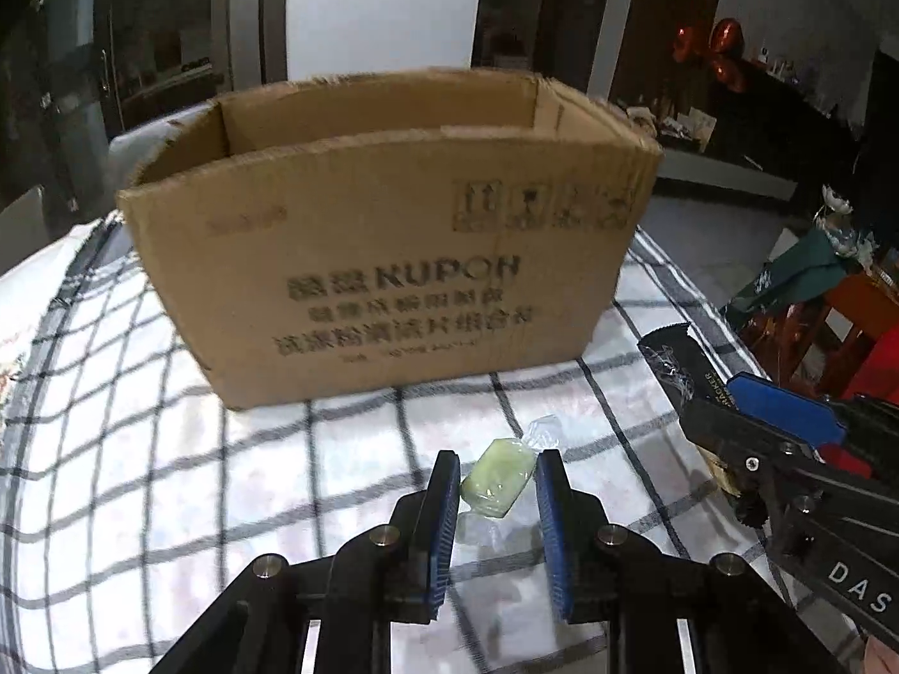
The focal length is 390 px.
Length of the straight line joining the big brown cardboard box at (x=361, y=232) and the small pale green candy at (x=503, y=469)? Round it. Reply in plain English.
=> From the big brown cardboard box at (x=361, y=232) to the small pale green candy at (x=503, y=469) it is 4 in.
What is the length of the small pale green candy at (x=503, y=469) at its widest or tallest, whichever is longer? Round it. Reply in plain English.
=> Measured end to end, the small pale green candy at (x=503, y=469) is approximately 1 in.
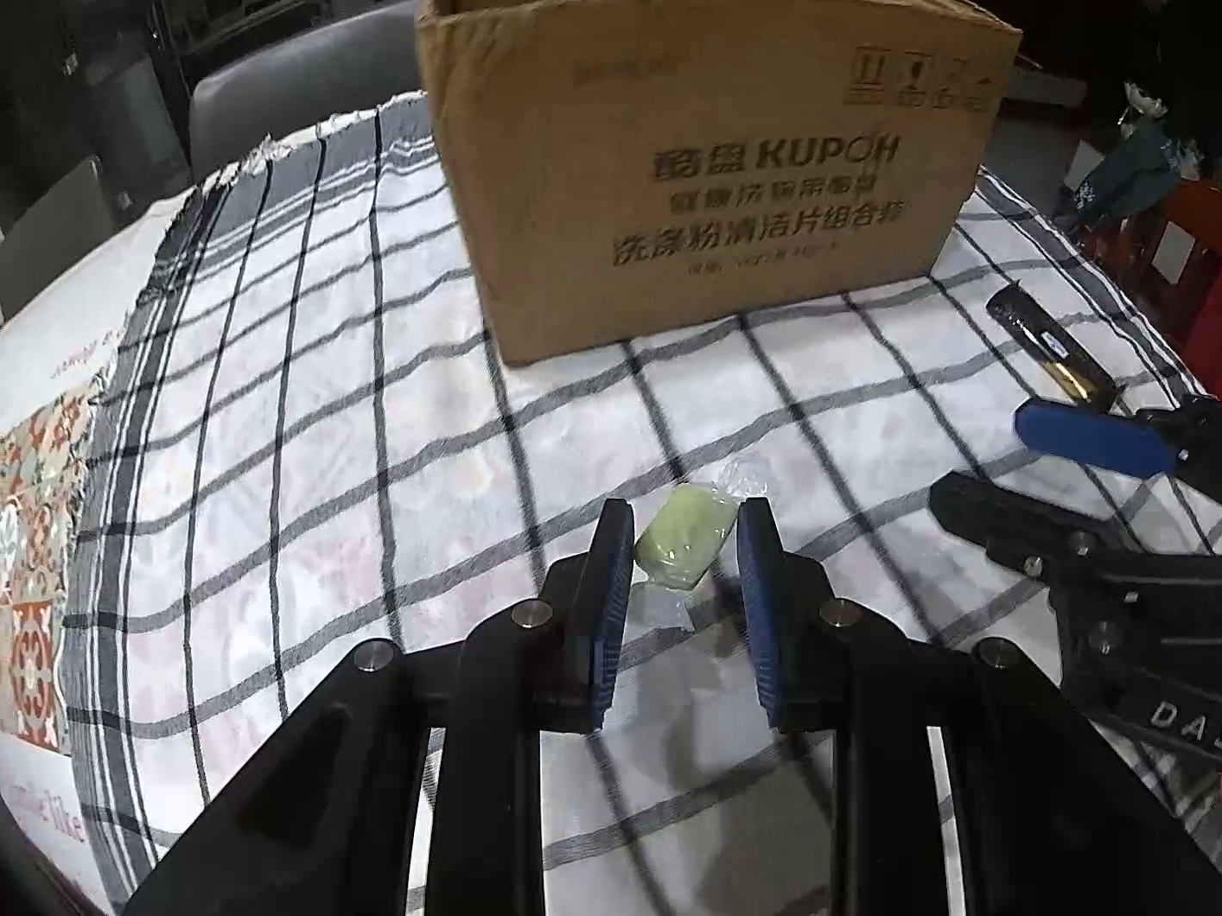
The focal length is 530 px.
Length of the straight line joining the big brown cardboard box at (x=673, y=133) and the small pale green candy at (x=692, y=524)? Round it. Reply in plain English.
=> From the big brown cardboard box at (x=673, y=133) to the small pale green candy at (x=692, y=524) it is 5 in.
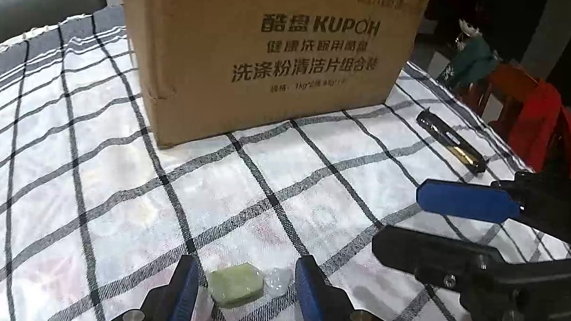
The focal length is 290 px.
Length of the straight line joining the small pale green candy at (x=235, y=285) and the brown cardboard box at (x=251, y=23)? Round it. Reply in plain English.
=> From the small pale green candy at (x=235, y=285) to the brown cardboard box at (x=251, y=23) it is 6 in.
